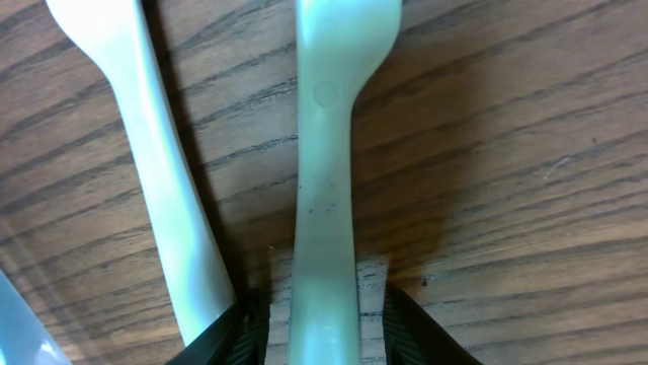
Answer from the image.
Operator: How far does the hand need to go straight ahead to be even with the pale plastic utensil at (102, 23)? No need to be exact.
Robot: 1 centimeter
Operator: In the wrist cam, what up/down offset separates the end effector's pointing axis from the pale plastic utensil at (102, 23)?
A. 7 centimeters down B. 7 centimeters up
Robot: B. 7 centimeters up
Operator: Does aligning the hand with the pale plastic utensil at (102, 23) involve moving right?
A. Yes B. No
Robot: B. No
